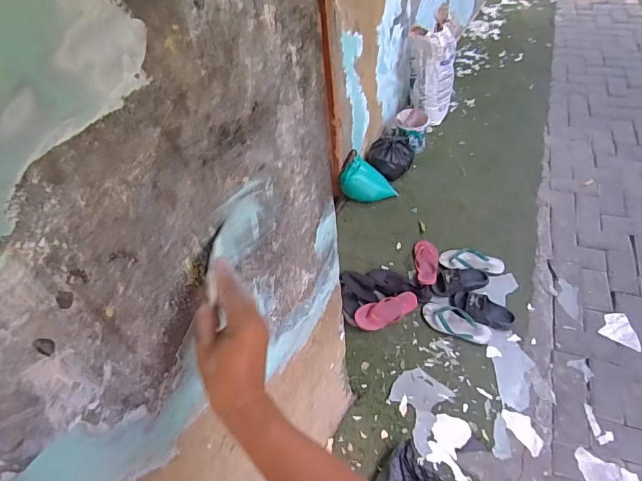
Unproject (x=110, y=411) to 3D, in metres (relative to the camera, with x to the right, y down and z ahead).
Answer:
(-0.218, 0.177, 0.458)

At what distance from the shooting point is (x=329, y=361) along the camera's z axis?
1.127 m

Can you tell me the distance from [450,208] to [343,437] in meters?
1.112

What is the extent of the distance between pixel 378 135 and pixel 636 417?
5.352 feet

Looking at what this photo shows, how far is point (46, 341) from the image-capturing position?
1.194 feet

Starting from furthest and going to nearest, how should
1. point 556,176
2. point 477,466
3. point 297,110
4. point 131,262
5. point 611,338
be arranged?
point 556,176 → point 611,338 → point 477,466 → point 297,110 → point 131,262

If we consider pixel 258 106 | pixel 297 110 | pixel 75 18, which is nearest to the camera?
pixel 75 18

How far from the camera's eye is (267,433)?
421 millimetres

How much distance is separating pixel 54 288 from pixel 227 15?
0.947 ft

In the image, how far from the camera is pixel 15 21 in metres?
0.268

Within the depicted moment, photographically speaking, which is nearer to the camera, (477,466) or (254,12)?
(254,12)

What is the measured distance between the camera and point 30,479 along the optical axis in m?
0.397

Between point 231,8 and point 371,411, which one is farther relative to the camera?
point 371,411

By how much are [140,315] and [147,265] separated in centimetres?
5.5

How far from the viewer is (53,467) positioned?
0.417 metres

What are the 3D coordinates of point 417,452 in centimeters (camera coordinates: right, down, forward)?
(30.9, 67.5, 140.1)

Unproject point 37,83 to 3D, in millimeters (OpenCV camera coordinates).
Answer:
(-184, -102, 289)

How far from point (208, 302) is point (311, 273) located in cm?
36.8

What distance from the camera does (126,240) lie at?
15.76 inches

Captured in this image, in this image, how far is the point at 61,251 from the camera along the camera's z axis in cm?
34.7

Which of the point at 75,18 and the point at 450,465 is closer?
the point at 75,18

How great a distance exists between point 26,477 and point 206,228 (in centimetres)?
27.8

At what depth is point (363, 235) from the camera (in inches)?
76.25
